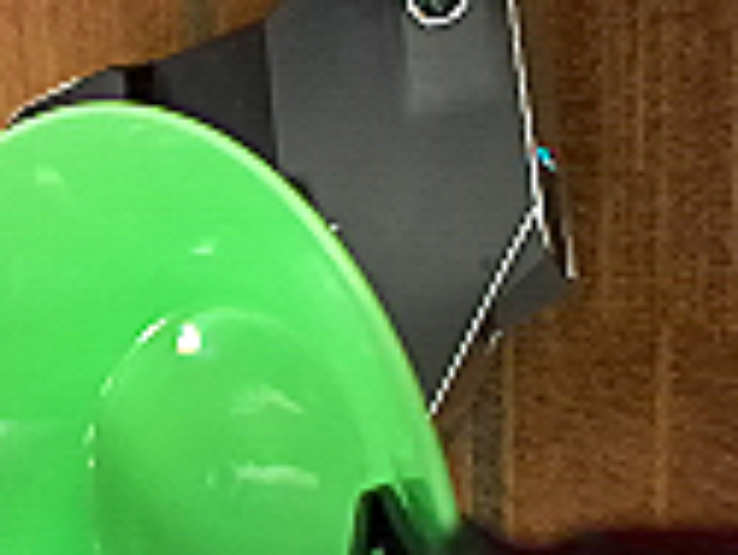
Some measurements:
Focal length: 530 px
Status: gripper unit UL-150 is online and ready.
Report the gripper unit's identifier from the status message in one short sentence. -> The gripper unit's identifier is UL-150.
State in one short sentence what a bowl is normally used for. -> A bowl is normally used for holding or serving food.
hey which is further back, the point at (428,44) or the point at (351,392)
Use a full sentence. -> Checking the point at (428,44) against the point at (351,392), the farther from the camera turns out to be the point at (428,44).
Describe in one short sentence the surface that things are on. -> Things are on a brown surface with a wood grain.
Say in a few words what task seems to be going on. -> Possibly handling a dish.
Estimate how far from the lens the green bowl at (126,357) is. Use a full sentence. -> The distance from the camera to the green bowl at (126,357) is 7.2 inches.
